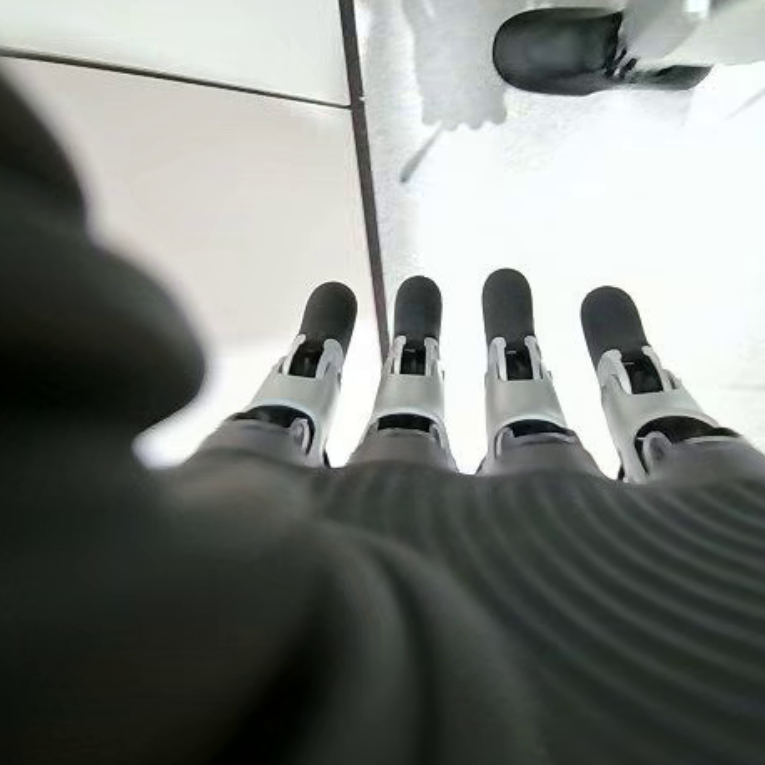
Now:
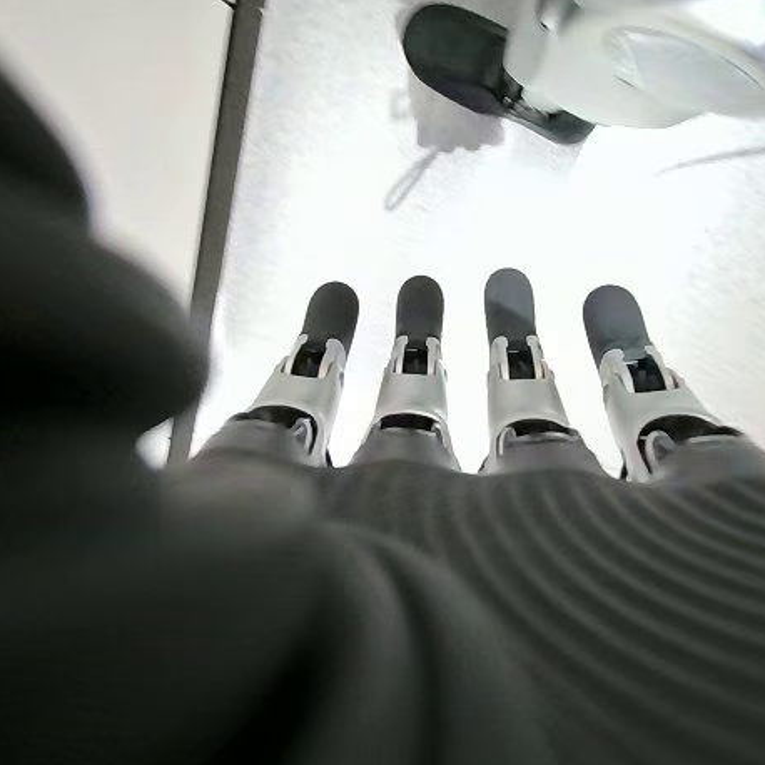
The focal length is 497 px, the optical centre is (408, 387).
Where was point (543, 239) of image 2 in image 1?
[690, 184]
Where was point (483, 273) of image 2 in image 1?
[634, 240]
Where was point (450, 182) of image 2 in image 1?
[574, 169]
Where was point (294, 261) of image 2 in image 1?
[445, 297]
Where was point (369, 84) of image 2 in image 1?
[470, 113]
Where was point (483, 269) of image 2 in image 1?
[633, 236]
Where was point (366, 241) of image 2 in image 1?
[506, 254]
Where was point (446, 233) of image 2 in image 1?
[584, 216]
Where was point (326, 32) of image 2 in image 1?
[418, 86]
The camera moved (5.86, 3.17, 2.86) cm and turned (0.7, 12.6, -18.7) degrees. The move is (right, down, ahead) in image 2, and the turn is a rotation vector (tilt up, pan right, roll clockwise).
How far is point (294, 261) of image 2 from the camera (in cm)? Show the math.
Match in image 1: (445, 297)
Lens distortion: small
With the camera's turn undone = (445, 297) rotated by (-0.7, -12.6, 18.7) degrees = (363, 302)
Disparity in x = 363 - 294 = 69 px
Pixels from centre = 363 - 408 = -45 px
Depth = (focal length * move right - pixels from centre * move ahead) / disparity = (497 * 5.86 - (-45) * 2.86) / 69 = (2912.42 - (-128.7)) / 69 = 3041.12 / 69 = 44.1 cm
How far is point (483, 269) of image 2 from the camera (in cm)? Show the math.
Match in image 1: (633, 236)
Lens distortion: small
With the camera's turn undone = (633, 236) rotated by (-0.7, -12.6, 18.7) degrees = (544, 311)
Disparity in x = 544 - 483 = 61 px
Pixels from centre = 544 - 408 = 136 px
Depth = (focal length * move right - pixels from centre * move ahead) / disparity = (497 * 5.86 - 136 * 2.86) / 61 = (2912.42 - 388.96) / 61 = 2523.46 / 61 = 41.4 cm
